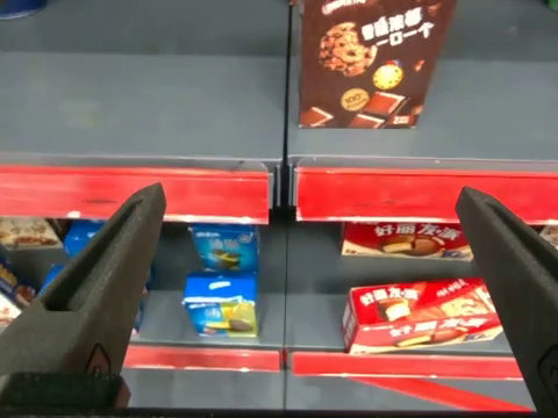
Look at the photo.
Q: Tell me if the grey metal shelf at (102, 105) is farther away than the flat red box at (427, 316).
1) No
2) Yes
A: 1) No
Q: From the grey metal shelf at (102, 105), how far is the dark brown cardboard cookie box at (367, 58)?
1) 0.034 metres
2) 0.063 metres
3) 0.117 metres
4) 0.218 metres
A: 4) 0.218 metres
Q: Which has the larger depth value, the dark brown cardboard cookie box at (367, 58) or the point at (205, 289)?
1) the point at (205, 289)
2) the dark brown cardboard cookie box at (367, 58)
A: 1) the point at (205, 289)
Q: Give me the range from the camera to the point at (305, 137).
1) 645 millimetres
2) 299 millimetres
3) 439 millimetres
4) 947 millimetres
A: 2) 299 millimetres
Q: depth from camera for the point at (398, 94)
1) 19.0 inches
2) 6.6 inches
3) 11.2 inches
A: 3) 11.2 inches
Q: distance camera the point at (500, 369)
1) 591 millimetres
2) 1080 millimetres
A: 1) 591 millimetres
